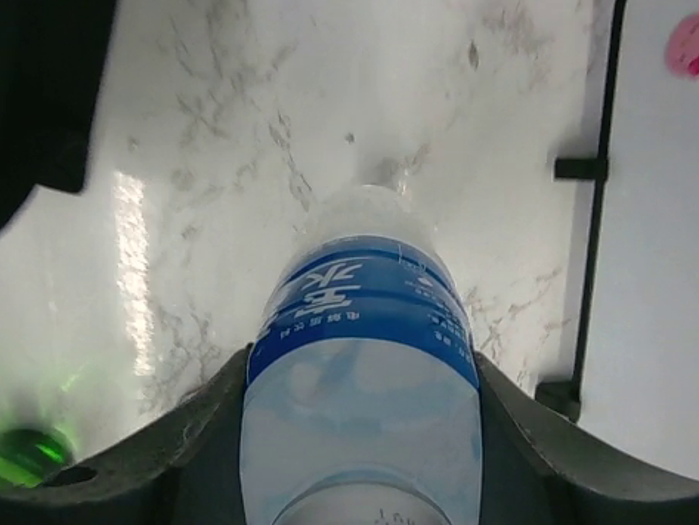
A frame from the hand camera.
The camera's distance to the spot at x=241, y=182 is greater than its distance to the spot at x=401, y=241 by 17 cm.
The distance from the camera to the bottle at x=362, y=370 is 11 cm.
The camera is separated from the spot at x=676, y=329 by 29 cm.
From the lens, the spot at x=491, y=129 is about 33 cm away.
